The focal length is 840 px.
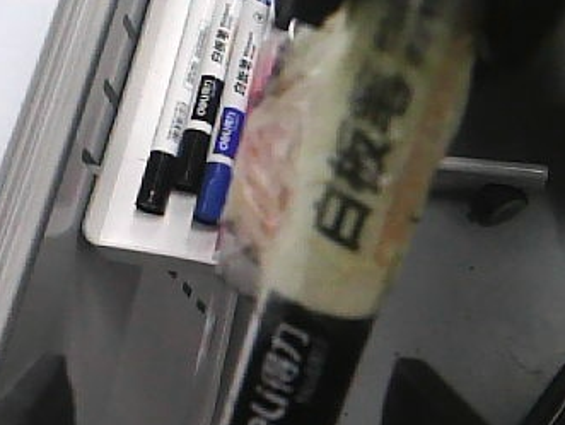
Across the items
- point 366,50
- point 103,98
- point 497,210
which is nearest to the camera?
point 366,50

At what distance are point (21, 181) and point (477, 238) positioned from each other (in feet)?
3.046

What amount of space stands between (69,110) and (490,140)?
3.210 feet

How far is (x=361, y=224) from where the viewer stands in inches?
3.94

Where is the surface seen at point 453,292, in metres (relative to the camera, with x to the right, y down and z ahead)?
(0.217, 0.102, 1.100)

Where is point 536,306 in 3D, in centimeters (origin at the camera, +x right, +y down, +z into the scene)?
(31.5, 11.6, 108.1)

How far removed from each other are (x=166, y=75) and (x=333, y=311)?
0.362 metres

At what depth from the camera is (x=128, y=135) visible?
17.02 inches

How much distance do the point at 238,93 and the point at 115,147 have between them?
71 millimetres

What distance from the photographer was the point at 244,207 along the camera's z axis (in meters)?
0.113

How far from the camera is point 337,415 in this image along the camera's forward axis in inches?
4.43

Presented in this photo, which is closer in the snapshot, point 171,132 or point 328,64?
point 328,64

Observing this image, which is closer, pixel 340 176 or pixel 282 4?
pixel 340 176

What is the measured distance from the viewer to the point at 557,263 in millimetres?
1102

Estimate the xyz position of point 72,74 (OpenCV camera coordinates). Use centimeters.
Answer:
(-7.1, -4.7, 28.0)

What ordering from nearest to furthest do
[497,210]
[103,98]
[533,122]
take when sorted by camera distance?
1. [103,98]
2. [497,210]
3. [533,122]

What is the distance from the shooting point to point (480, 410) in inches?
40.86

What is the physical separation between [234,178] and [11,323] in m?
0.165

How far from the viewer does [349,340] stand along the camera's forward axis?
0.106 m

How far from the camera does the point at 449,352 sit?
1067 millimetres

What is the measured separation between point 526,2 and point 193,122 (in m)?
0.358

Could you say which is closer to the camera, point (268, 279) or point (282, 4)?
point (268, 279)

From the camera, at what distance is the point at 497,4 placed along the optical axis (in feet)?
0.292
